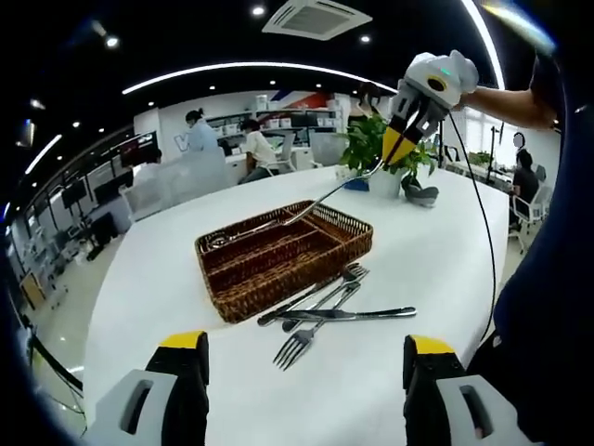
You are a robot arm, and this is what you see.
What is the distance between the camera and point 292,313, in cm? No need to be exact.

29cm from the camera.

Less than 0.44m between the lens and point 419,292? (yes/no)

yes

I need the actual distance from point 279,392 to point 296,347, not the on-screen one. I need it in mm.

~69mm

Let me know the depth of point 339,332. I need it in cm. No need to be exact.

Roughly 26cm from the viewpoint.

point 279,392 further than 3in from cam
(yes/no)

yes

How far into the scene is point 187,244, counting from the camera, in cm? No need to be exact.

Looks like 51cm.

